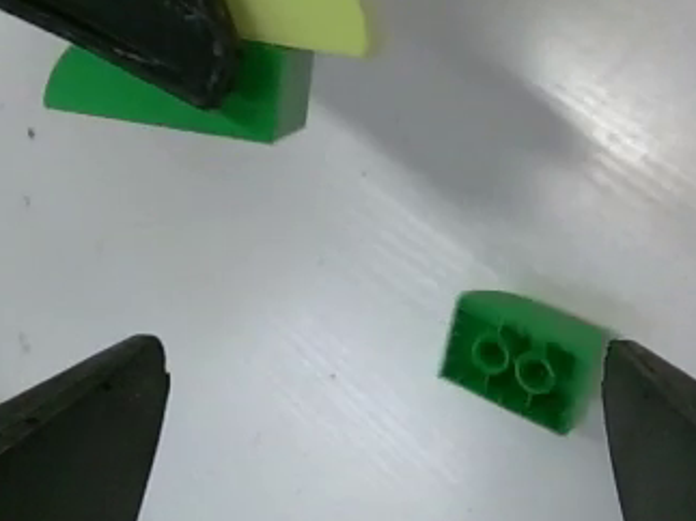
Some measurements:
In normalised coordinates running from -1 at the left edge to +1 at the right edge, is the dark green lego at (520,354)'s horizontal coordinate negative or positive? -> positive
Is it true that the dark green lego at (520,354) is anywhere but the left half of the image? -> yes
